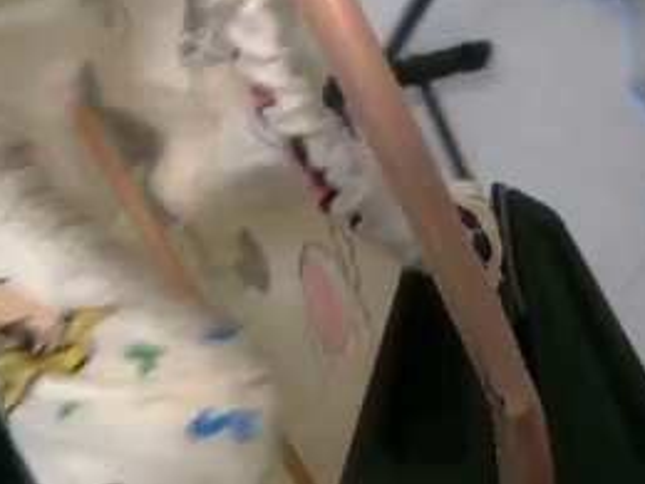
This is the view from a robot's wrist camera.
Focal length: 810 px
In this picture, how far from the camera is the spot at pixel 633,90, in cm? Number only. 126
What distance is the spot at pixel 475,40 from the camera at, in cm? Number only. 119
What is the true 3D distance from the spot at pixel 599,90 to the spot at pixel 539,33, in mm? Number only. 133
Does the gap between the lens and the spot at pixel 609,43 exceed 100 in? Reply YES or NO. NO
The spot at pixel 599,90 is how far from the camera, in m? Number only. 1.25
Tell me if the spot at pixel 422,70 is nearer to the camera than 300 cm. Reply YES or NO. YES
